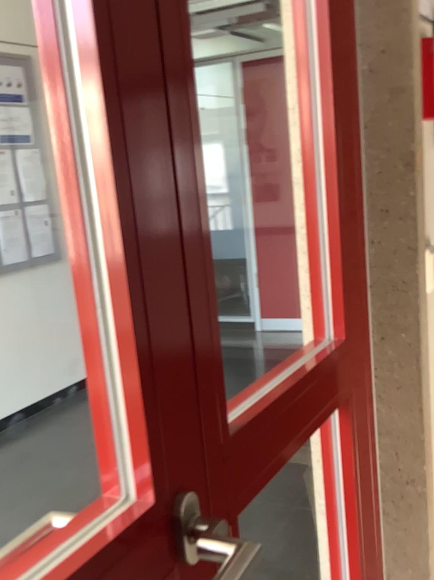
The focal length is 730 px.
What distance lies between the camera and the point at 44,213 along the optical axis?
4.60 meters

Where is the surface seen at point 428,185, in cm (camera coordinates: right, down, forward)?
(44, -22, 155)

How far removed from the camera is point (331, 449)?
115 centimetres

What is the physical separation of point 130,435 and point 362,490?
0.71m

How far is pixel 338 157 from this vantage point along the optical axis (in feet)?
3.62

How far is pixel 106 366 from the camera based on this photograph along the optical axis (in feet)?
2.13

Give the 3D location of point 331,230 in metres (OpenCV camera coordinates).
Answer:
(0.17, -0.09, 1.11)

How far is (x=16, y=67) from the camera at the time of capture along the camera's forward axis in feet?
14.1

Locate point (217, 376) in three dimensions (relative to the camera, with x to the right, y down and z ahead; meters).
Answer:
(0.00, 0.09, 0.72)

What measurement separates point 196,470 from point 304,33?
2.23ft

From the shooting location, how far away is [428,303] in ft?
4.90

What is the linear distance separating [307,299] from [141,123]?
59 centimetres

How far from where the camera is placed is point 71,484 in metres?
3.43

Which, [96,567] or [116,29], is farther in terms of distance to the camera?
[116,29]

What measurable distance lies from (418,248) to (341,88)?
310 millimetres

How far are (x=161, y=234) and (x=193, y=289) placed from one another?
0.20ft

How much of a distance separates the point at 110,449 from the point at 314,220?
594 mm

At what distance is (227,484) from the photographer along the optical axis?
0.75 m

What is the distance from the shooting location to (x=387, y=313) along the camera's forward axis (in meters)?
1.23
